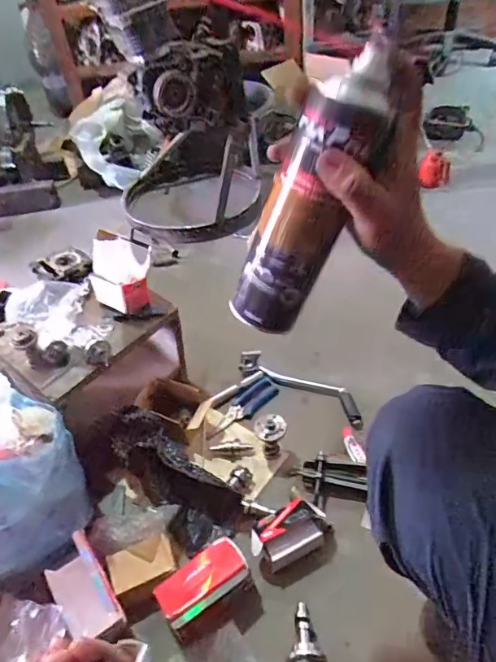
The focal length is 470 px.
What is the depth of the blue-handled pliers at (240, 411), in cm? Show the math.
Opposite edges: (209, 438), (273, 380)
Actual size across the line of sight ≈ 17.3 cm
Size in the image = √((273 - 209)² + (438 - 380)²) = 86 px
Depth = focal length · actual size / size in the image = 470 · 17.3 / 86 = 94.5 cm
